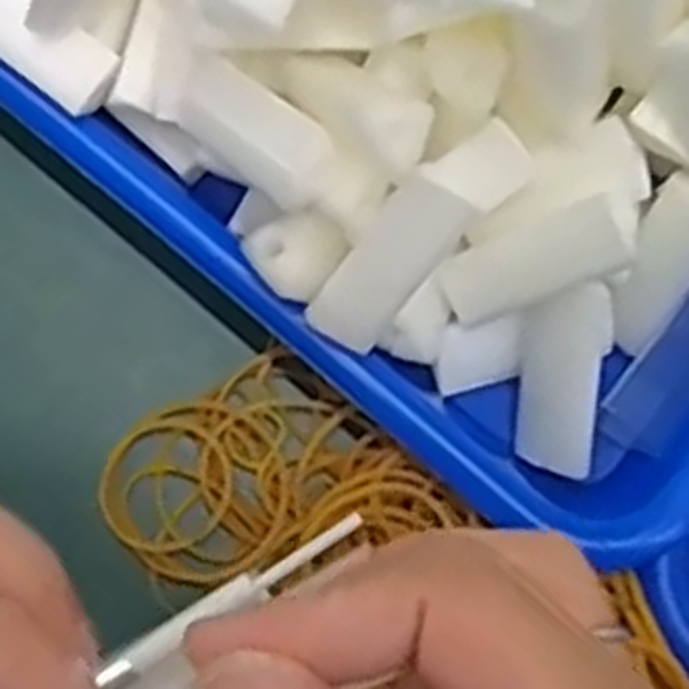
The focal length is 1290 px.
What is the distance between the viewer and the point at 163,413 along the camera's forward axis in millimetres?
331

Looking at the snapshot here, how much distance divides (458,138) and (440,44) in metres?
0.023

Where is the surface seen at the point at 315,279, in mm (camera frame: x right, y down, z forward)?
(-7, -15, 293)

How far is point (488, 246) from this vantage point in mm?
306

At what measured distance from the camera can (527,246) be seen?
0.985ft

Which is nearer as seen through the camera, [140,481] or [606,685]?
[606,685]

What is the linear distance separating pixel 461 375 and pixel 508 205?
4.7 centimetres

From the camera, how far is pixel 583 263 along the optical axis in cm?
29.5

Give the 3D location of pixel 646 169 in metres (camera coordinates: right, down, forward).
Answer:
(0.071, -0.042, 0.308)

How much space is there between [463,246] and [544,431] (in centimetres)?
4.9

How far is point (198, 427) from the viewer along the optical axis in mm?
330

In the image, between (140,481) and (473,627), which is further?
(140,481)

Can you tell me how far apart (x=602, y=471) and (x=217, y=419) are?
97mm

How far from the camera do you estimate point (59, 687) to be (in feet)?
0.694

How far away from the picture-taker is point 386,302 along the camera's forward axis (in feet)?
0.965

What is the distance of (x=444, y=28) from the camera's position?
0.929ft

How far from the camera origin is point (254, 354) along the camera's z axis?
33.1 centimetres

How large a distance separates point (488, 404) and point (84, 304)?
0.108 metres

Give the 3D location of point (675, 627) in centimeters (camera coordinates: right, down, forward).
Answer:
(7.5, 6.4, 30.8)

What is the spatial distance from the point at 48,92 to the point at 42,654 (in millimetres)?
152
